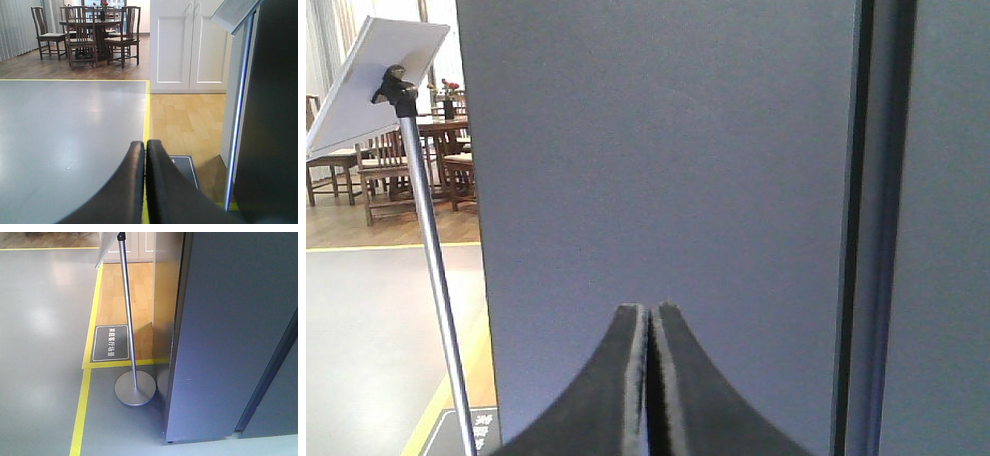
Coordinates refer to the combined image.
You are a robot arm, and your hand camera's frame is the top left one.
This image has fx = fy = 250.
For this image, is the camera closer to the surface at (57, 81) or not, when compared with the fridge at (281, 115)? no
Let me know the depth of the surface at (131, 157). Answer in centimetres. 10.3 cm
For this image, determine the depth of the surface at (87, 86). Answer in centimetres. 320.3 cm
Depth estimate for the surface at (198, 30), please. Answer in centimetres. 269.0 cm
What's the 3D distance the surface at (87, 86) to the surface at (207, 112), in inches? 63.3 in
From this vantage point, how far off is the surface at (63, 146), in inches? 71.6 in
